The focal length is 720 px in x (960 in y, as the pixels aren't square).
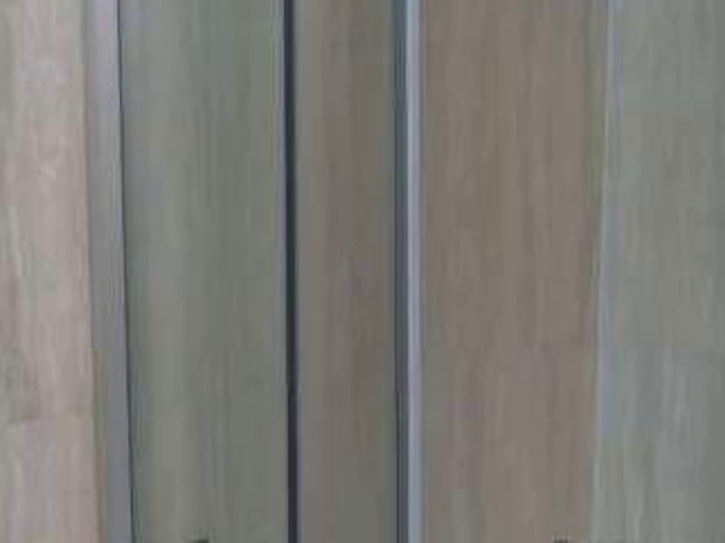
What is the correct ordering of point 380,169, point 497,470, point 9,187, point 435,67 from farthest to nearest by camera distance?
point 497,470, point 435,67, point 9,187, point 380,169

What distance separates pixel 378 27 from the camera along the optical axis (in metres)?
0.45

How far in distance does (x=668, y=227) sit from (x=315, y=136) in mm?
855

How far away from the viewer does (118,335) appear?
77.6cm

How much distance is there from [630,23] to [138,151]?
2.720 feet

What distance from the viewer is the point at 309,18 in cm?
47.2

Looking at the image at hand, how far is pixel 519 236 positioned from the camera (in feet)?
3.79

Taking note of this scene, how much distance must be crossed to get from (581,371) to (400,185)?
0.90m

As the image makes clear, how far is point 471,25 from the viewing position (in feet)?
3.54

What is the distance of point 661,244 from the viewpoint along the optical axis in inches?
45.97

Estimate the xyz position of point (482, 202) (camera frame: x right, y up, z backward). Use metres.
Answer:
(0.184, 0.078, -1.110)

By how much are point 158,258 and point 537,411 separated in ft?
2.23

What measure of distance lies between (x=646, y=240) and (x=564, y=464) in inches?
12.28

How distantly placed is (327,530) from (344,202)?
16.3cm

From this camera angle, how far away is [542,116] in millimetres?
1170

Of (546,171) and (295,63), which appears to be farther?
(546,171)

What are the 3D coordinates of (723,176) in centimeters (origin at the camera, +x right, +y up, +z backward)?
(53.7, 10.5, -108.6)

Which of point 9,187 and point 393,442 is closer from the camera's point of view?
point 393,442

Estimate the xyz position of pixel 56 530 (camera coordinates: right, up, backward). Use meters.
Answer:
(-0.333, -0.212, -0.775)

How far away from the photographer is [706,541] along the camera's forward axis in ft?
3.64

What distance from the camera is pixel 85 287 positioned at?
784mm

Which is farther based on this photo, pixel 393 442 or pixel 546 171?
pixel 546 171

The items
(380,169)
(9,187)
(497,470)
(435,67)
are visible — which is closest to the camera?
(380,169)
